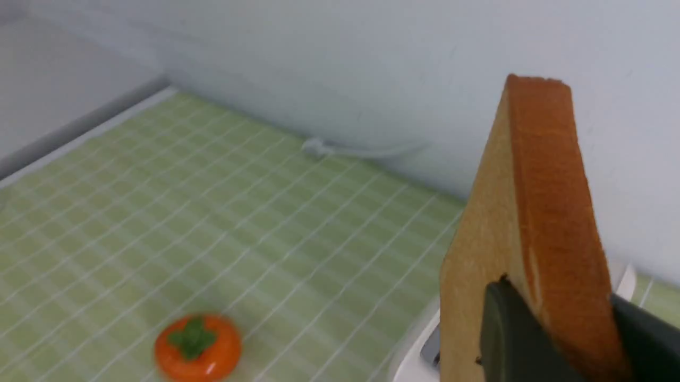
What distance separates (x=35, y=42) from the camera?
118.6cm

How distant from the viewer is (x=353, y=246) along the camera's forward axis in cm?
65.2

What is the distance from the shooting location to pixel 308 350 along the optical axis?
54.4 cm

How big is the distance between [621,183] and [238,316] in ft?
1.51

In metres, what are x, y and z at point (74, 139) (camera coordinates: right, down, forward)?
(-0.535, -0.118, 0.941)

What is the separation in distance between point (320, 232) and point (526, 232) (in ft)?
1.88

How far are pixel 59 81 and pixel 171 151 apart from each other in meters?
0.40

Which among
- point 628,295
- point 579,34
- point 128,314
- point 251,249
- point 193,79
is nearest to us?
point 579,34

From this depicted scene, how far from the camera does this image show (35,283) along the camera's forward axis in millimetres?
648

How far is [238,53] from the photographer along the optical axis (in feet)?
2.56

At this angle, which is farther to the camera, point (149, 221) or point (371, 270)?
point (149, 221)

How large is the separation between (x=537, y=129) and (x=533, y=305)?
0.171 ft

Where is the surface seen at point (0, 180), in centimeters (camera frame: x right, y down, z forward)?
(-60.5, -3.4, 83.5)

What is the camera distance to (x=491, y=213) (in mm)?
143

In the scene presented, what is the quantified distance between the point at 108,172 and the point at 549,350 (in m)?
0.86

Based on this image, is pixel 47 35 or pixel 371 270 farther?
pixel 47 35

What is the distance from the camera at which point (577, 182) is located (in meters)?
0.12

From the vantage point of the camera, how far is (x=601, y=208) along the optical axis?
0.56 m

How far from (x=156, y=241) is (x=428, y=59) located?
446 mm

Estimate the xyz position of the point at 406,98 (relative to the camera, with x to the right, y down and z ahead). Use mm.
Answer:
(73, -132, 626)

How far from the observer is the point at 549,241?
0.11 metres

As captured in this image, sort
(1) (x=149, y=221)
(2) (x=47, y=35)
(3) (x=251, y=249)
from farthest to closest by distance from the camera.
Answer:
1. (2) (x=47, y=35)
2. (1) (x=149, y=221)
3. (3) (x=251, y=249)
